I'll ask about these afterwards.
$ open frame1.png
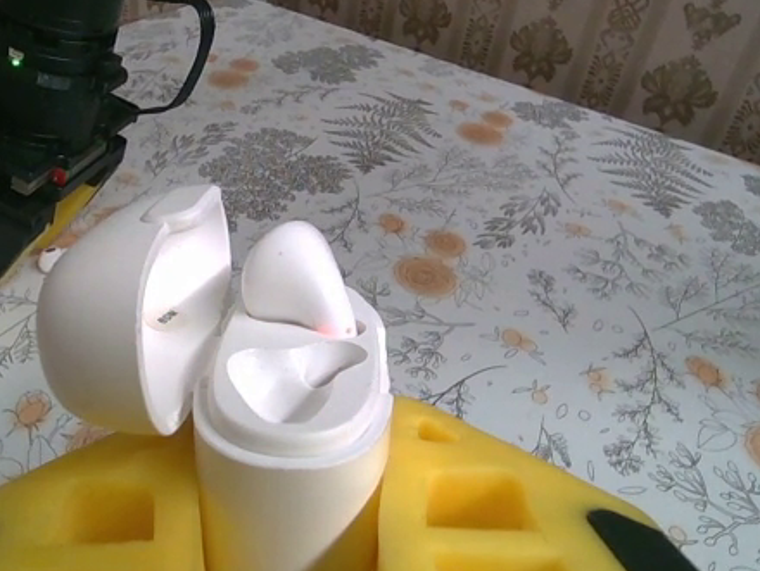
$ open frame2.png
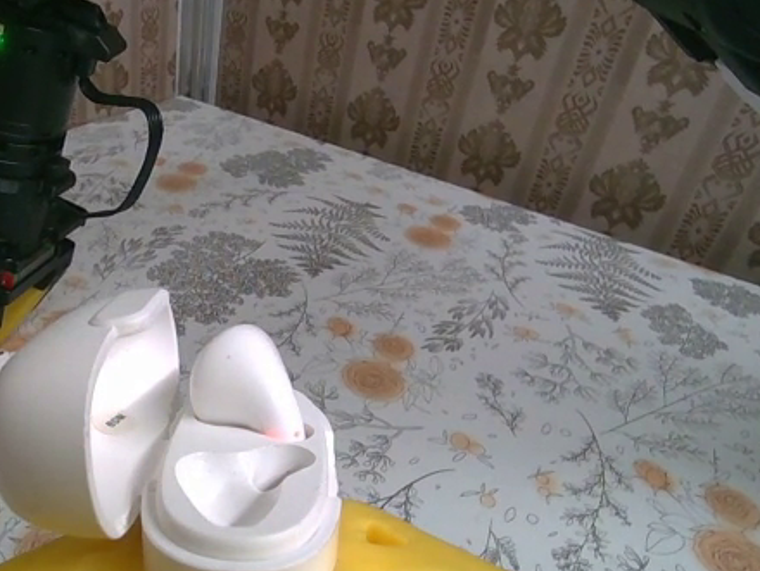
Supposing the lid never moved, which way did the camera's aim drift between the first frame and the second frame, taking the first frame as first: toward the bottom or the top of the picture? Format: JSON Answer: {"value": "the top"}
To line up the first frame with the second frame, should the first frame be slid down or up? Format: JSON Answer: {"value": "down"}
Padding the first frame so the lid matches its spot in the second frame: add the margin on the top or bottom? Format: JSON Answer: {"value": "top"}
